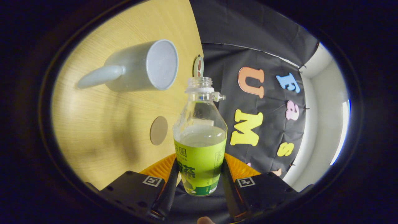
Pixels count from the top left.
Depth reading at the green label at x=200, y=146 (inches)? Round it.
4
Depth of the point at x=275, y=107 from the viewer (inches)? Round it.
31
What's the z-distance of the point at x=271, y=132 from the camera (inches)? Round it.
31
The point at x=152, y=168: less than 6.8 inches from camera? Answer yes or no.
Yes
